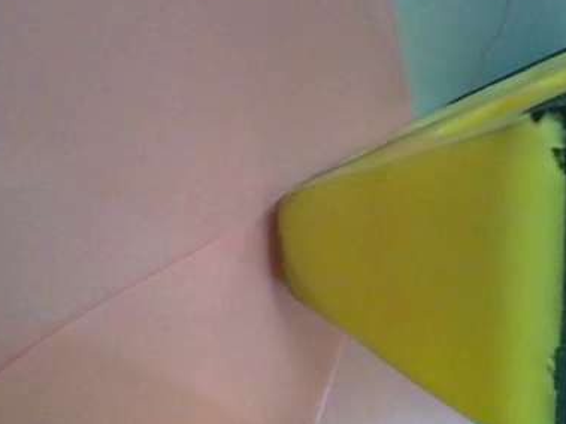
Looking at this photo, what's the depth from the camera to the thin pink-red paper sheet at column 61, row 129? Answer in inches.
2.5
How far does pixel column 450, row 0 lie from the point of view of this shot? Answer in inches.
4.1
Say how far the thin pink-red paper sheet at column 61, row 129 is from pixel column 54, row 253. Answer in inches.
0.5
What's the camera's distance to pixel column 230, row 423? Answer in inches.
3.2
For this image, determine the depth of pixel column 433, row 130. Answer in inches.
2.9
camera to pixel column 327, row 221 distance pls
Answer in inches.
2.8
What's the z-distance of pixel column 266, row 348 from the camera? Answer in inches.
3.3
